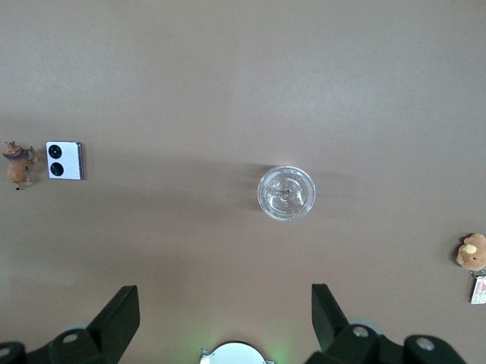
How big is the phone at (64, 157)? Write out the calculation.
Physical span ≈ 8.6 cm
Edges: (64, 141), (64, 179)
Span in pixels = 179 − 141 = 38 px
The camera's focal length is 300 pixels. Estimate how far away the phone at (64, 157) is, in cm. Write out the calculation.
Distance from the camera = focal length × physical span / span in pixels = 300 × 8.6 / 38 = 67.9 cm
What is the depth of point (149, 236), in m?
0.69
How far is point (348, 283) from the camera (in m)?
0.68
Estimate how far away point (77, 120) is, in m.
0.65
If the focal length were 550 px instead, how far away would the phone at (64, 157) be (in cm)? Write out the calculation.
Distance from the camera = focal length × physical span / span in pixels = 550 × 8.6 / 38 = 124.5 cm
